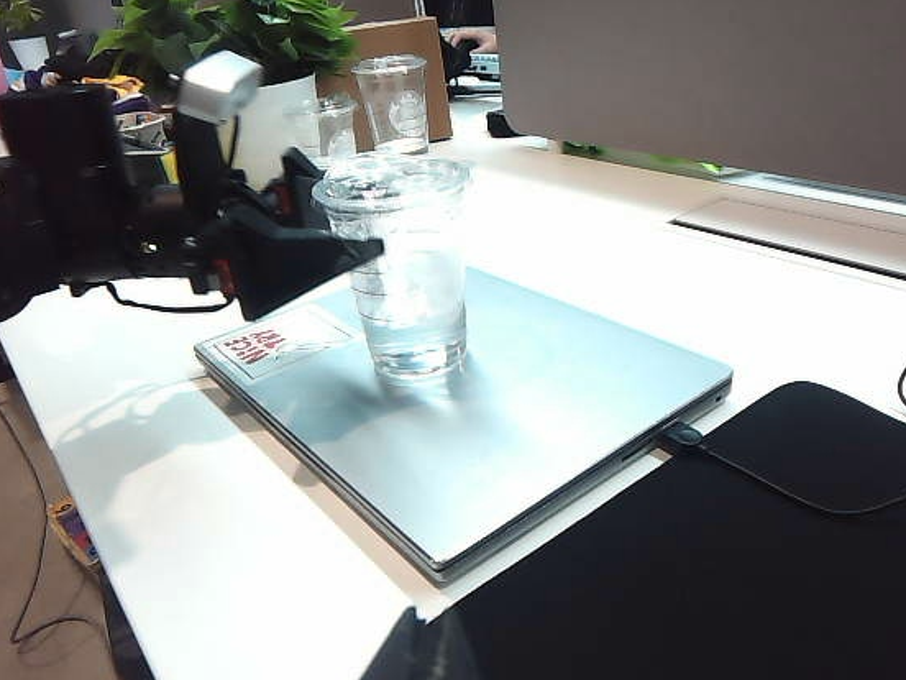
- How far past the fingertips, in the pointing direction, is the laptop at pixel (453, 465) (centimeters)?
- approximately 23.9 cm
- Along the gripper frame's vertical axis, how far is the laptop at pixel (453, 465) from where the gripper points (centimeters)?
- down 17.4 cm
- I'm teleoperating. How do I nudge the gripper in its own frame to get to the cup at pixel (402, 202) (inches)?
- left 2.1 in, down 2.5 in and forward 12.9 in
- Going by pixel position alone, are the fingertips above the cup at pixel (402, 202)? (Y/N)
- N
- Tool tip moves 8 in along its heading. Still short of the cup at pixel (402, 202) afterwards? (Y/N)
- Y
